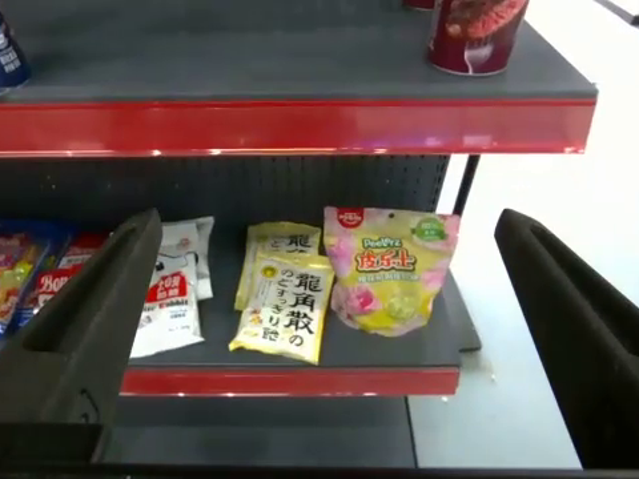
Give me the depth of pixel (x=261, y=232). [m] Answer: roughly 0.796 m
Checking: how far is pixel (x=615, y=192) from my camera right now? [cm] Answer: roughly 173.0 cm
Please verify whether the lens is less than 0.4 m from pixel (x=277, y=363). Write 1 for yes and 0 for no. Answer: 0
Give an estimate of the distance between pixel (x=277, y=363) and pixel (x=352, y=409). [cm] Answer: roughly 45.1 cm
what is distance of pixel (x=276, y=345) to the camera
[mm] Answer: roughly 635 mm
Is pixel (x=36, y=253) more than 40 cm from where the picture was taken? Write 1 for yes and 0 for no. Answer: 1
